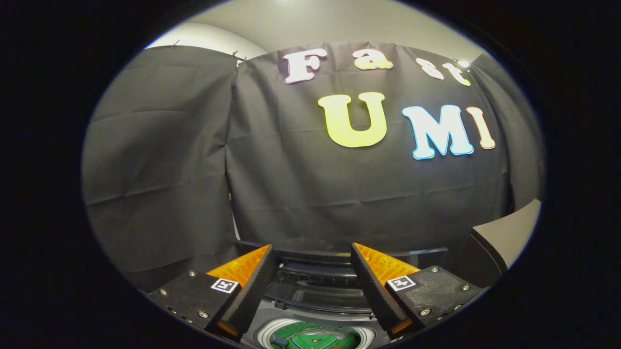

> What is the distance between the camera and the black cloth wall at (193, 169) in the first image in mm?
Roughly 500 millimetres.
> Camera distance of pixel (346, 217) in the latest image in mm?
Roughly 653 millimetres.
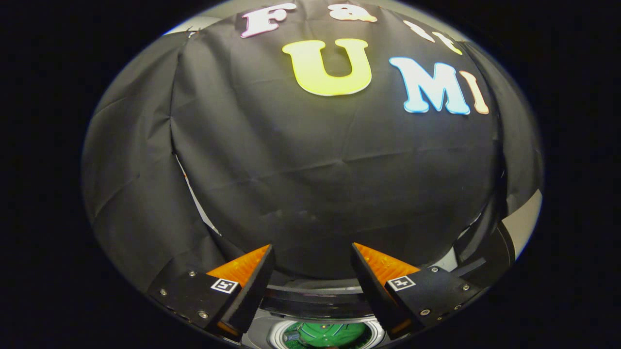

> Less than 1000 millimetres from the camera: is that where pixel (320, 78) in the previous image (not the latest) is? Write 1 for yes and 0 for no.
1
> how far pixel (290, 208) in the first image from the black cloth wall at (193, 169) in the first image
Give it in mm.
Roughly 455 millimetres.
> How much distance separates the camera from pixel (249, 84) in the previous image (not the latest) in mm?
Roughly 690 millimetres.
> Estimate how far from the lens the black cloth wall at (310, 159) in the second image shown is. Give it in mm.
Roughly 536 millimetres.
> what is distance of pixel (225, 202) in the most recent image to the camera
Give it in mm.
Roughly 507 millimetres.
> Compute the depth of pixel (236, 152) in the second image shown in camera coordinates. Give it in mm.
Roughly 478 millimetres.
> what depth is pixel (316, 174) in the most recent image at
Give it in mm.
Roughly 554 millimetres.
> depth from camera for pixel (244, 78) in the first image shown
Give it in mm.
Roughly 693 millimetres.
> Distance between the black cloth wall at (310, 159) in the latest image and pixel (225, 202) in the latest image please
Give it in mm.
Roughly 356 millimetres.
